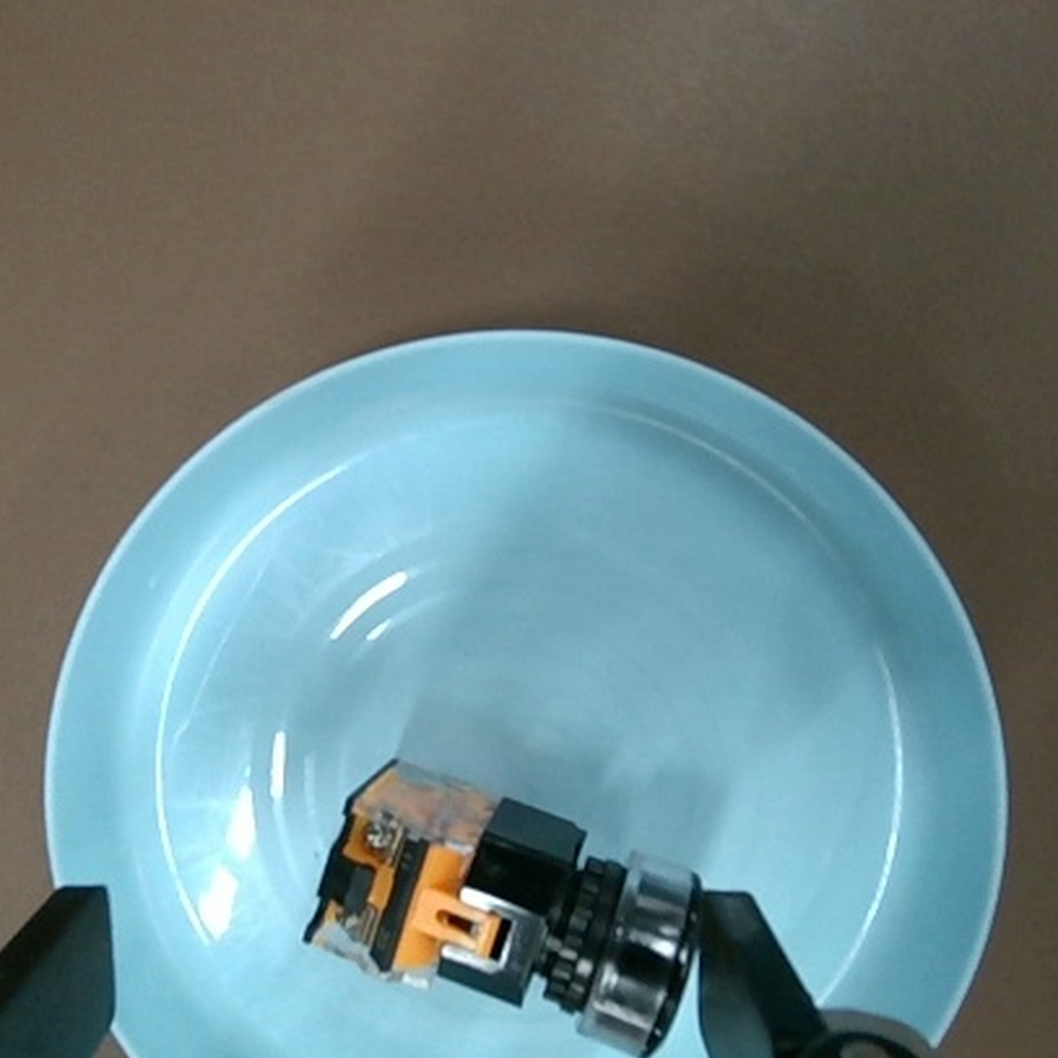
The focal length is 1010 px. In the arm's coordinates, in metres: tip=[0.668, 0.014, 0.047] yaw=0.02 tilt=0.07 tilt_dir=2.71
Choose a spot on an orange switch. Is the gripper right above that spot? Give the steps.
Orange switch: at (490, 905)
Where the gripper would land: (416, 910)
Gap right in the picture ≈ 0.013 m
Gap up in the picture ≈ 0.001 m
Picture right, in the arm's axes = (cos(yaw), sin(yaw)) = (cos(0.02), sin(0.02)) = (1.000, 0.020)
Picture up, in the arm's axes = (-sin(yaw), cos(yaw)) = (-0.020, 1.000)
Move = gap right × picture right + gap up × picture up = 0.013 × (1.000, 0.020) + 0.001 × (-0.020, 1.000) = (0.013, 0.001) m
Target = tip + move = (0.668, 0.014) + (0.013, 0.001) = (0.681, 0.015) m
Length of the move = √(0.013² + 0.001²) = 0.013 m
Lined up (within 0.02 m)? 0.013 < 0.02, so yes
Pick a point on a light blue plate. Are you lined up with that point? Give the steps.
Light blue plate: at (529, 362)
Where the gripper would land: (416, 910)
Gap right in the picture ≈ 0.022 m
Gap up in the picture ≈ 0.099 m
Picture right, in the arm's axes = (cos(yaw), sin(yaw)) = (cos(0.02), sin(0.02)) = (1.000, 0.020)
Picture up, in the arm's axes = (-sin(yaw), cos(yaw)) = (-0.020, 1.000)
Move = gap right × picture right + gap up × picture up = 0.022 × (1.000, 0.020) + 0.099 × (-0.020, 1.000) = (0.020, 0.099) m
Target = tip + move = (0.668, 0.014) + (0.020, 0.099) = (0.688, 0.113) m
Length of the move = √(0.020² + 0.099²) = 0.101 m
Lined up (within 0.02 m)? 0.101 ≥ 0.02, so no
